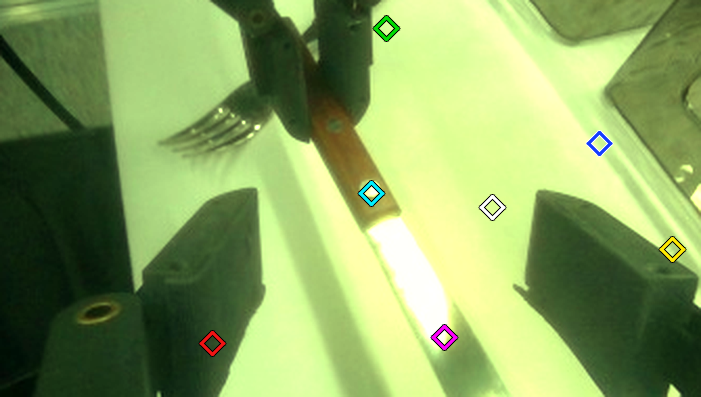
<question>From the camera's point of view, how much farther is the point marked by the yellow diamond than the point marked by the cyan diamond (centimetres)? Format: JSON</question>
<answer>{"result_cm": 6.4}</answer>
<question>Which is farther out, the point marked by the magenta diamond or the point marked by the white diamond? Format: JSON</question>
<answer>{"result": "point marked by the white diamond"}</answer>
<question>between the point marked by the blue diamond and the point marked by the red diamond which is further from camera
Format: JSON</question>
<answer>{"result": "point marked by the blue diamond"}</answer>
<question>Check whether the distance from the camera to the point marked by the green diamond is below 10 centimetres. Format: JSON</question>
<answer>{"result": false}</answer>
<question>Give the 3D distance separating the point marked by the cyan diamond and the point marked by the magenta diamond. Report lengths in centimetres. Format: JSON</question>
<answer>{"result_cm": 5.3}</answer>
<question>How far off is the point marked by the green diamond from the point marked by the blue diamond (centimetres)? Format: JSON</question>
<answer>{"result_cm": 12.8}</answer>
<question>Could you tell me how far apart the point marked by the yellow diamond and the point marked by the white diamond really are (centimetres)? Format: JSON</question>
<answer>{"result_cm": 8.2}</answer>
